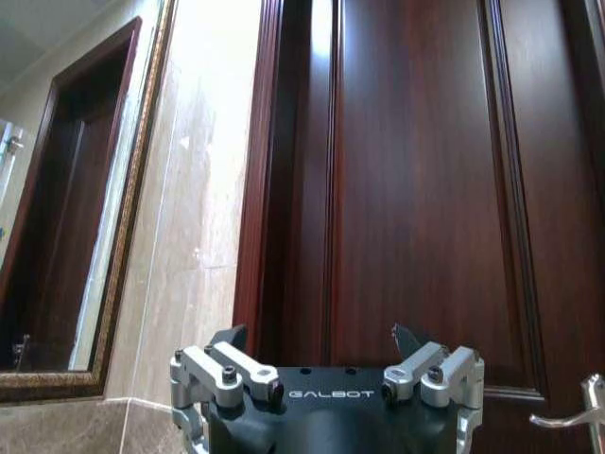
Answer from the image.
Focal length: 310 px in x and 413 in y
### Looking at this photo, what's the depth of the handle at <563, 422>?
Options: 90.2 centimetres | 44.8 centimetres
44.8 centimetres

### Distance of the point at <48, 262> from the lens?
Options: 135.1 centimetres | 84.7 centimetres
135.1 centimetres

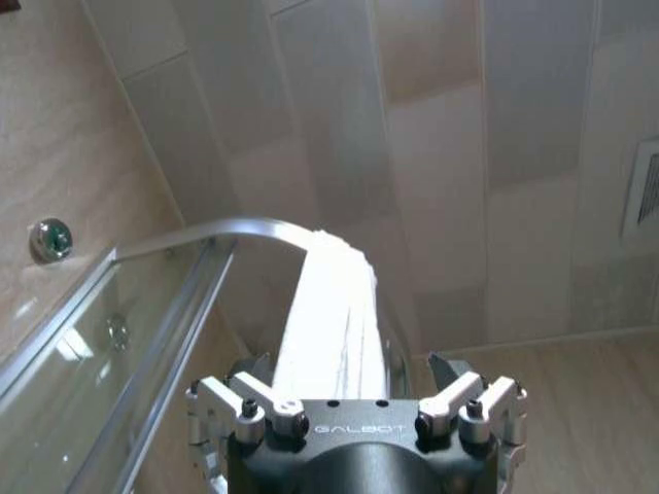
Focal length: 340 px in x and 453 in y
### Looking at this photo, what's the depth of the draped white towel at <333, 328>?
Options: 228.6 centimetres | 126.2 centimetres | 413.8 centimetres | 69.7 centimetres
69.7 centimetres

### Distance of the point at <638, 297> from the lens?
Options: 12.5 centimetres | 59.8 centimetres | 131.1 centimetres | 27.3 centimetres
131.1 centimetres

